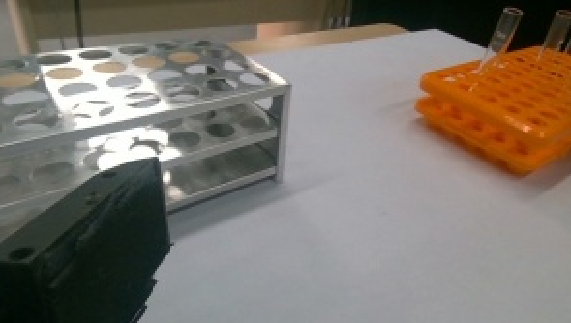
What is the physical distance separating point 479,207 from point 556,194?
0.078m

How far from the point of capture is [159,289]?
8.62 inches

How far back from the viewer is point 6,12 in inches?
105.21

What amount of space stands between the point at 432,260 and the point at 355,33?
1.686ft

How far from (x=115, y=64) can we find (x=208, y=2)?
1.521 meters

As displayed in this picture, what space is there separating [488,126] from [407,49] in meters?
0.271

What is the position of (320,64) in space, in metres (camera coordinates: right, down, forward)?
(0.043, -0.115, 0.500)

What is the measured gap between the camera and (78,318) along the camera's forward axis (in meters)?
0.064

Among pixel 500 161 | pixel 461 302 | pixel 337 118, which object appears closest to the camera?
pixel 461 302

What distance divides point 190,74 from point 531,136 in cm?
24.6

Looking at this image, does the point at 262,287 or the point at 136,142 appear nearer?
the point at 262,287

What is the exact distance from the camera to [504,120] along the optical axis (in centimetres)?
31.2

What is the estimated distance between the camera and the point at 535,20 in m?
1.073

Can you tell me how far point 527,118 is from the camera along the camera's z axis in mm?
314

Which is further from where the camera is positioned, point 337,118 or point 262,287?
point 337,118

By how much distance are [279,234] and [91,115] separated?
0.121 meters

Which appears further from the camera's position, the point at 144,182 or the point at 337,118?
the point at 337,118

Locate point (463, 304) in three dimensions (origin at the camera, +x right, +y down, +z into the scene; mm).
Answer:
(97, 78, 220)

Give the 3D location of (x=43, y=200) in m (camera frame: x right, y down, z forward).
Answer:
(-0.112, 0.018, 0.208)

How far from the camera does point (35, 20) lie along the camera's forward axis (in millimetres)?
1415

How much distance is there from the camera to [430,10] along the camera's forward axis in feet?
4.585

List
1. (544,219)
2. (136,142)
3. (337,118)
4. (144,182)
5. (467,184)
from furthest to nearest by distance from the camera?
(337,118) → (467,184) → (544,219) → (136,142) → (144,182)

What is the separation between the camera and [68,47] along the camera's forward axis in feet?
4.908
